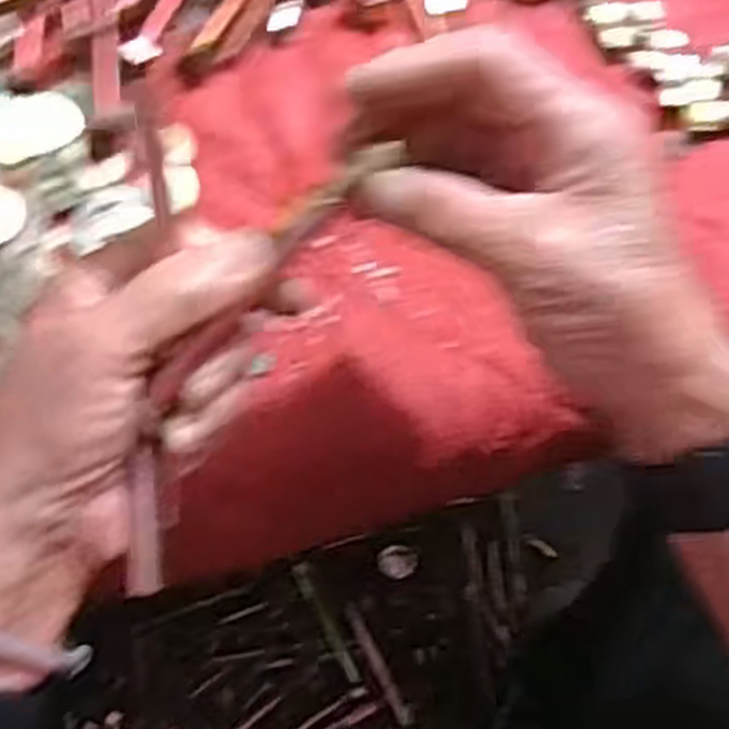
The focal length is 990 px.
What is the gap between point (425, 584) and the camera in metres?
0.812

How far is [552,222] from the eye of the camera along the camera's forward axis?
0.946ft

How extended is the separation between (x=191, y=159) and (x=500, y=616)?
1.671ft

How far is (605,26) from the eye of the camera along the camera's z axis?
0.478 meters

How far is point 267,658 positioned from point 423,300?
0.380 m

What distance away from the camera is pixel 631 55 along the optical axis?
473mm

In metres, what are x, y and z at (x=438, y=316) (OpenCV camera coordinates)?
(0.030, -0.019, 0.429)

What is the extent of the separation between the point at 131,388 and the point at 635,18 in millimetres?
313

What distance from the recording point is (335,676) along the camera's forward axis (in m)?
0.708

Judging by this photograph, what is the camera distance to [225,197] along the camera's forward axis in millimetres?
420

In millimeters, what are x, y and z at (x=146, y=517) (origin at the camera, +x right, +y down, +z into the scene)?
(-71, 50, 313)

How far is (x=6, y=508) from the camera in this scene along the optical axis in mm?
284

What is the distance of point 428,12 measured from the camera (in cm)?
46.3

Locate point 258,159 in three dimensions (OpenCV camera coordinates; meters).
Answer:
(-0.046, -0.086, 0.431)

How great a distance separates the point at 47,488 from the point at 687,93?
13.13 inches

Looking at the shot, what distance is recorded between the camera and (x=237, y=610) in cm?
70.6
